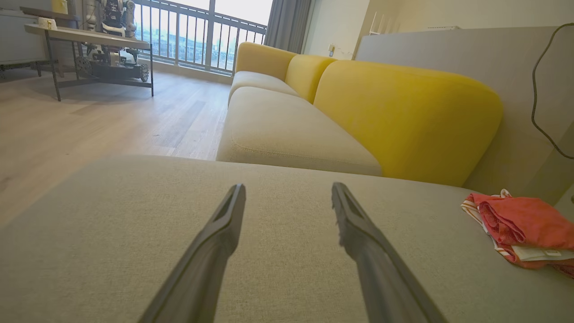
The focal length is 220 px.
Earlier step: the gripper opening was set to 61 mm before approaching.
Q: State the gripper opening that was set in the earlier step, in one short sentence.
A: The gripper opening was set to 61 mm.
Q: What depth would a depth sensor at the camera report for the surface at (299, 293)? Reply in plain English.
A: About 23.1 cm from the camera.
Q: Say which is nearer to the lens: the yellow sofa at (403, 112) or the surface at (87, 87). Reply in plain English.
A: The yellow sofa at (403, 112).
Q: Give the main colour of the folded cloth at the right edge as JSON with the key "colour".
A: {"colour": "red"}
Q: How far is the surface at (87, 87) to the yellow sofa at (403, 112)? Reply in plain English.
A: roughly 251.3 cm
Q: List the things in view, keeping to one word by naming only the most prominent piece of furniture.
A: Sofa
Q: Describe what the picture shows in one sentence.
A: Two dark gripper fingers reach over a grey padded surface with a folded red cloth on the right, with a yellow-backed sofa, a low table and a bright window behind.
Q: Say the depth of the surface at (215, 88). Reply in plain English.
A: Around 305.1 cm.
